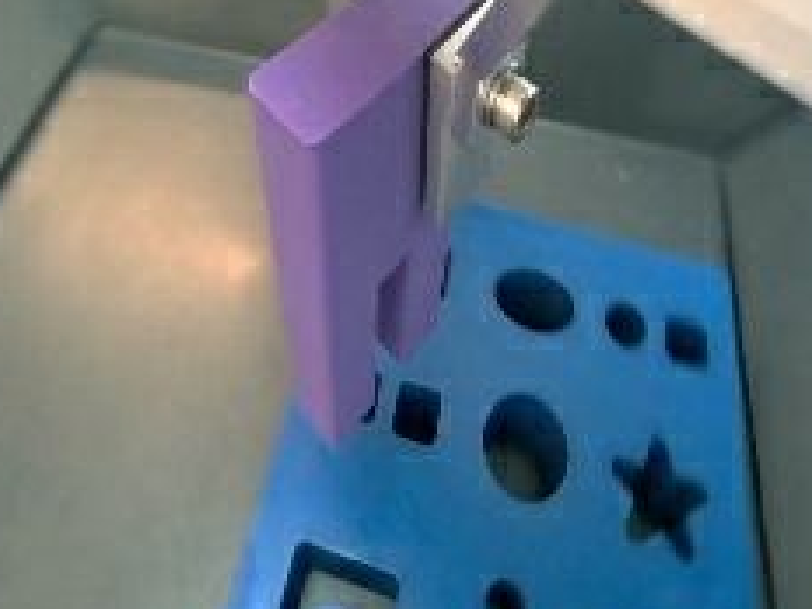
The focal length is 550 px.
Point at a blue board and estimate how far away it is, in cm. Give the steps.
Position in the image: (551, 505)
Edge pixels: (274, 460), (743, 460)
Apparent size = 743 - 274 = 469 px
Physical size ≈ 23.6 cm
Depth = focal length · physical size / apparent size = 550 · 23.6 / 469 = 27.7 cm
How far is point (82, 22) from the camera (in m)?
0.477
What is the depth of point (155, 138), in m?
0.432
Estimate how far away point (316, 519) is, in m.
0.261
